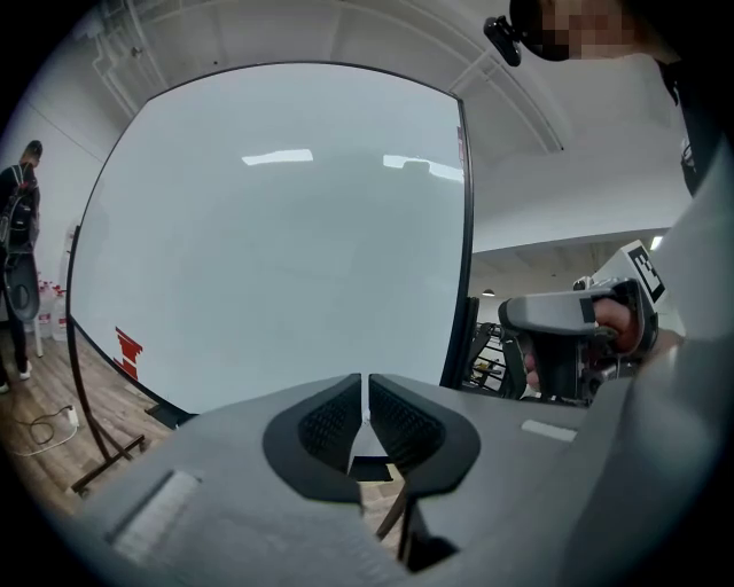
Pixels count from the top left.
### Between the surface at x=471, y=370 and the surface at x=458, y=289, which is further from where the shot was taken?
The more distant is the surface at x=471, y=370.

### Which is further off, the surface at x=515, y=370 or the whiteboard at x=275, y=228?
That would be the surface at x=515, y=370.

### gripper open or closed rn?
It's almost fully closed, with just a narrow gap between the fingertips.

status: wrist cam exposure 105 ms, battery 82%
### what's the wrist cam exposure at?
105 ms

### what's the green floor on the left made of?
The floor isn't green, it's brown and looks like wood planks.

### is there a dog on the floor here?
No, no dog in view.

